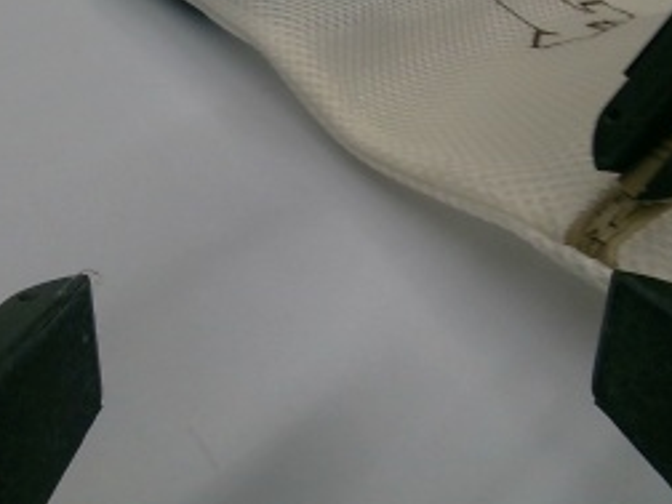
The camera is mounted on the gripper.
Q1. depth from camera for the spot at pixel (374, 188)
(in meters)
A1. 0.206 m.

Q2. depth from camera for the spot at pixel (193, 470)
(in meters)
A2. 0.141 m.

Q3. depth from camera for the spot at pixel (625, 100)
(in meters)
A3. 0.139 m.

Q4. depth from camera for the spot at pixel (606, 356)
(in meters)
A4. 0.092 m.

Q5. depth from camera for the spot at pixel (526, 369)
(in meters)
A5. 0.165 m.

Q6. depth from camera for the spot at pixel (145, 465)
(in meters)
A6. 0.141 m.

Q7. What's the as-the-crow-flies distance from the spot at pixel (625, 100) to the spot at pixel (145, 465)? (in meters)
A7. 0.145 m.

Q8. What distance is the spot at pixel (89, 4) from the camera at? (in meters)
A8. 0.277 m.

